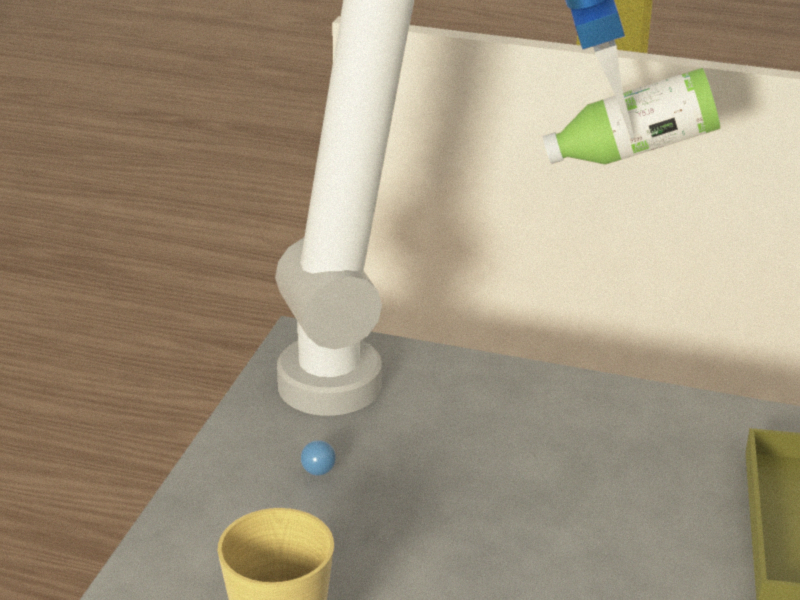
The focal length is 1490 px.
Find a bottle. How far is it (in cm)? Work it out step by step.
Pixel: (649, 120)
Edges: (546, 150), (712, 98)
Size in the image = sqrt((712 - 546)^2 + (150 - 98)^2) = 174 px
Physical size ≈ 16.9 cm
Depth = focal length * physical size / size in the image = 1490 * 16.9 / 174 = 144.7 cm
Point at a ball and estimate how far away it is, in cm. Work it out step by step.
Pixel: (318, 457)
Edges: (301, 457), (335, 457)
Size in the image = 335 - 301 = 34 px
Physical size ≈ 3.1 cm
Depth = focal length * physical size / size in the image = 1490 * 3.1 / 34 = 135.9 cm
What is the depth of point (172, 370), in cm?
277.9
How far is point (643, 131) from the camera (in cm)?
145.3
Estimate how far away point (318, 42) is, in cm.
416.8
